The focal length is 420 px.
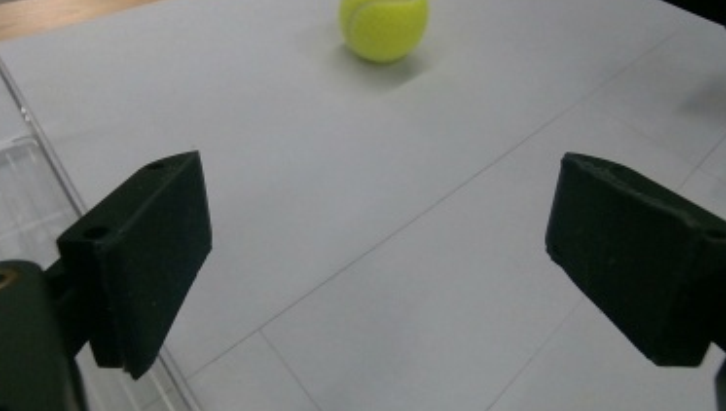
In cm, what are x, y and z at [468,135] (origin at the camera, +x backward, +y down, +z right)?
(-29.3, -4.8, 7.2)

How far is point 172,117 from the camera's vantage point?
0.869 feet

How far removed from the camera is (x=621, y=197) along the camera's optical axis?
8.1 cm

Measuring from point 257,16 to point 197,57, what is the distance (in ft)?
0.252

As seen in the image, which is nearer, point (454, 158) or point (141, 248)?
point (141, 248)

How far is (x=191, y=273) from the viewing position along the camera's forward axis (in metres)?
0.091

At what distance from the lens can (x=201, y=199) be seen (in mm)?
96

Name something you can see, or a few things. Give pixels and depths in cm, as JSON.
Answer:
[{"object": "yellow-green felt tennis ball", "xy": [384, 18], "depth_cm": 29.2}]

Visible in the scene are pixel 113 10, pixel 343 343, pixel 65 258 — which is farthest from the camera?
pixel 113 10

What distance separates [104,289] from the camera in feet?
0.212

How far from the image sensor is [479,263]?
227mm

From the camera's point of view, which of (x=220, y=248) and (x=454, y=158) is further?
(x=454, y=158)

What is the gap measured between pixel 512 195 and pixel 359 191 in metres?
0.096

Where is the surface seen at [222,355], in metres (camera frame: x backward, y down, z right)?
(-0.177, 0.064, -0.060)

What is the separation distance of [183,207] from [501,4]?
1.416 ft

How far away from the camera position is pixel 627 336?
0.262 ft

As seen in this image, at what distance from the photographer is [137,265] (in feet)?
0.229

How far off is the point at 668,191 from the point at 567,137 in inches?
9.82
